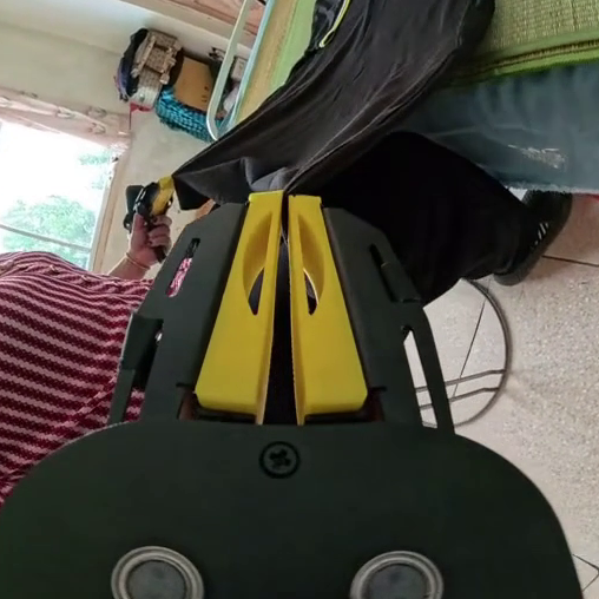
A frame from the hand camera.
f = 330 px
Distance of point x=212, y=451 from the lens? Approx. 5 centimetres.
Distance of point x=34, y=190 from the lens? Approx. 226 centimetres.
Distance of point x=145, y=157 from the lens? Approx. 244 centimetres.
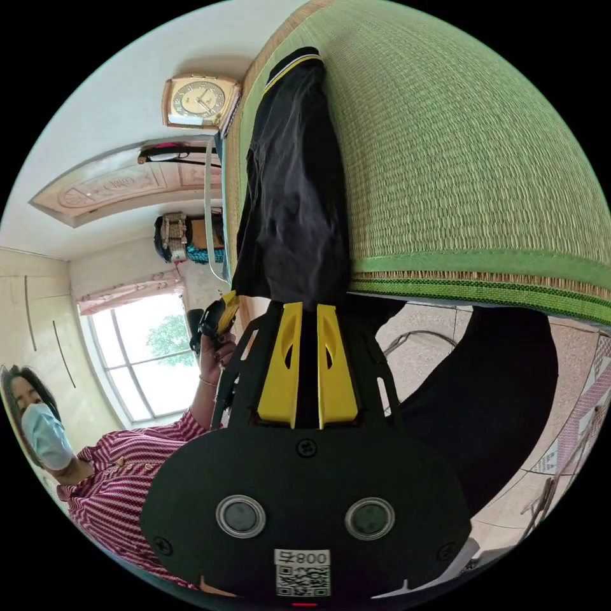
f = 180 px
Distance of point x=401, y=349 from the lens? Approx. 63 centimetres.
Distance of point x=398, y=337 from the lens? Approx. 65 centimetres.
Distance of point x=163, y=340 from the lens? Approx. 224 centimetres.
